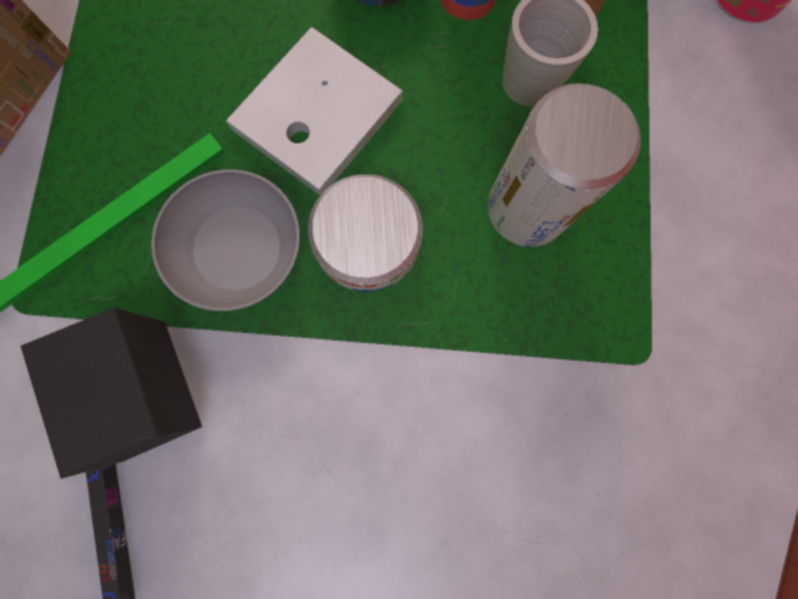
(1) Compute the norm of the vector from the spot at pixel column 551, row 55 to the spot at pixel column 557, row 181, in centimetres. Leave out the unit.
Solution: 19.5
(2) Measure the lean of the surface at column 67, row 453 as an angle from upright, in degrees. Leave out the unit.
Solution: 90
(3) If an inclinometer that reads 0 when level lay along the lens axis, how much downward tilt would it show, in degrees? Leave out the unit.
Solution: 80
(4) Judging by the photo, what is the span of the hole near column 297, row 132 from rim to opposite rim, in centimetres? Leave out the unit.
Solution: 1.9
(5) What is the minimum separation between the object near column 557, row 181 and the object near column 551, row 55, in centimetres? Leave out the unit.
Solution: 5.2
